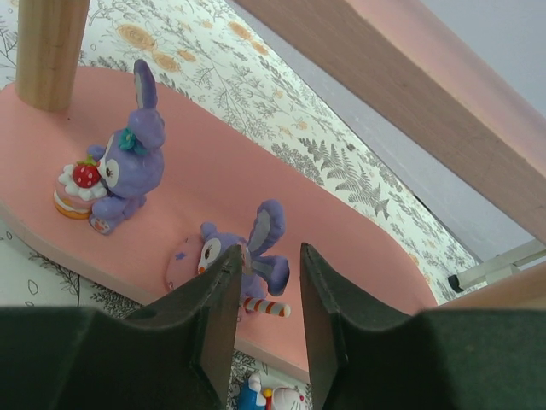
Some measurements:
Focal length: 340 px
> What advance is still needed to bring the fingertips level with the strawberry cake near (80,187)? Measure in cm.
4 cm
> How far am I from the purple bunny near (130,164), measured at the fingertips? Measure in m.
0.08 m
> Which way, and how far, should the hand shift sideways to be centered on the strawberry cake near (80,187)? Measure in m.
0.10 m to the left
